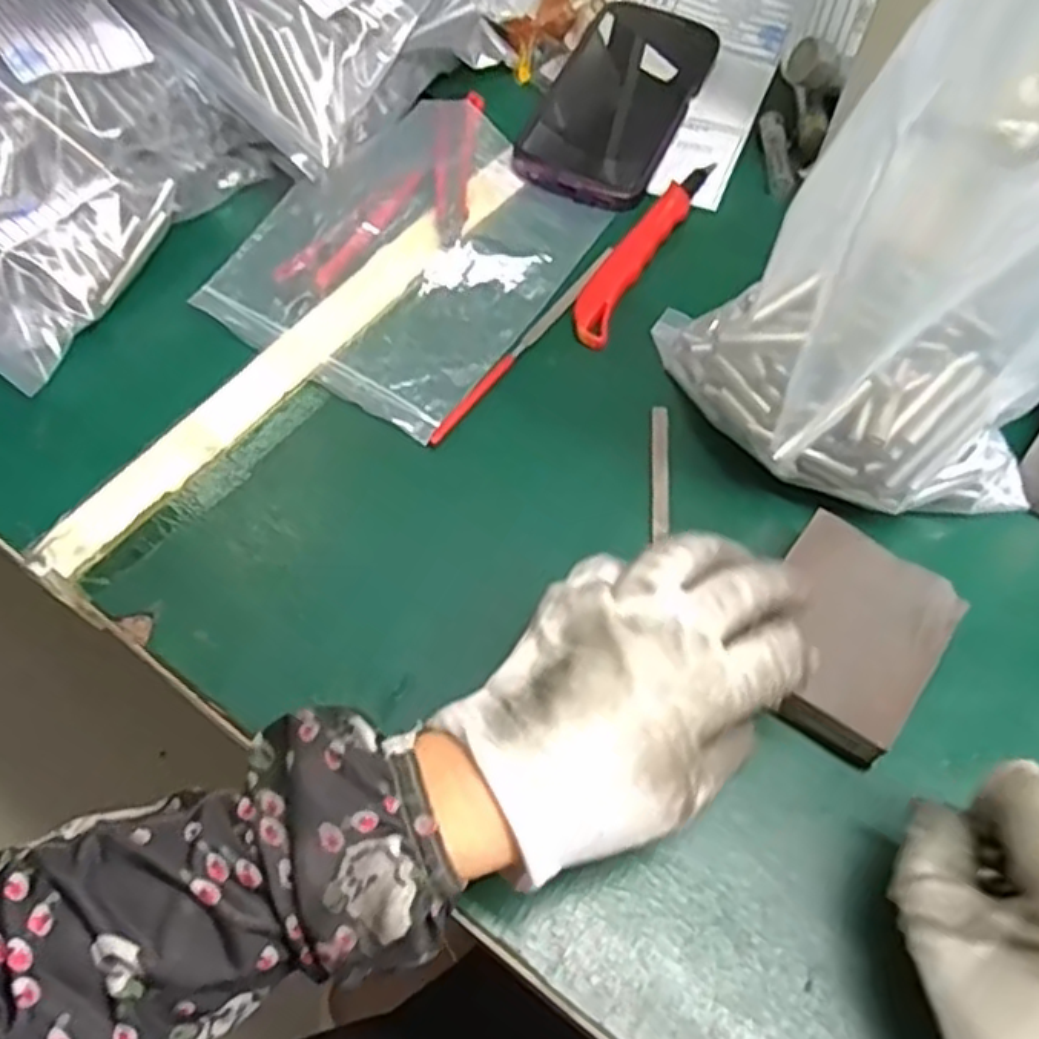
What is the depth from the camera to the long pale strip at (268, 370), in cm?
44.7
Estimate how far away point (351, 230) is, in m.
0.476
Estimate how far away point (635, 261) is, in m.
0.475
